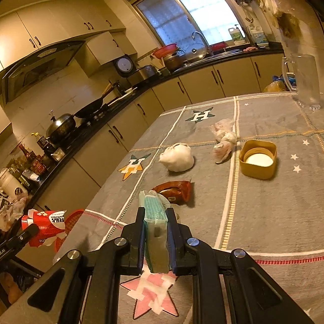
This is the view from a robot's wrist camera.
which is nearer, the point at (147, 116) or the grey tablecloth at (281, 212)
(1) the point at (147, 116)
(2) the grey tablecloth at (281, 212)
(2)
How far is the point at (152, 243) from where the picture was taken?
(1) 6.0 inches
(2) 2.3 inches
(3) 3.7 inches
(3)
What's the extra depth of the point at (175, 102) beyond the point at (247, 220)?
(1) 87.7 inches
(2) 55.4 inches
(2)
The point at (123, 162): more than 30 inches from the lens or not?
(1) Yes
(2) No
(2)
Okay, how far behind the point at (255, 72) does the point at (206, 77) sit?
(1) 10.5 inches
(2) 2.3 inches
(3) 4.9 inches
(1)
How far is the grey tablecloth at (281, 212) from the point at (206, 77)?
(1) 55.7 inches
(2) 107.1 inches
(1)
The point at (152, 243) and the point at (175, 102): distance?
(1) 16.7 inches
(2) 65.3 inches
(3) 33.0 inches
(2)
